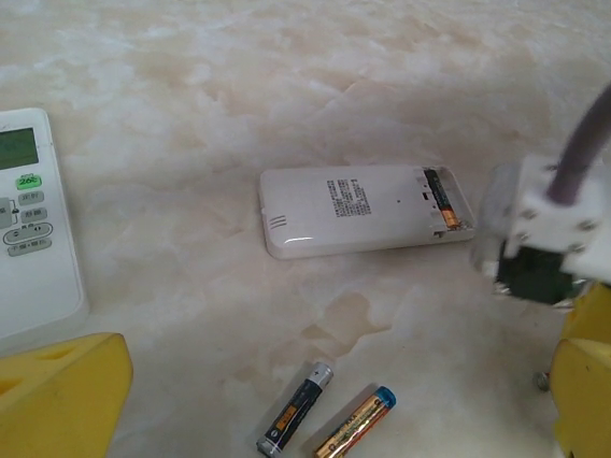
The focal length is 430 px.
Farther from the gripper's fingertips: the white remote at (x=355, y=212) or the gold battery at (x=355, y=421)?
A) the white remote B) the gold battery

A

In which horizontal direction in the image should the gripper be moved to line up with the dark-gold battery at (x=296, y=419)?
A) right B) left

B

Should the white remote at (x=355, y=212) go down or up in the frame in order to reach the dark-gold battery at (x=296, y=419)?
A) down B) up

A

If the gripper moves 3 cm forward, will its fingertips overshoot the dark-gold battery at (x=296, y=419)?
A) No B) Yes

A

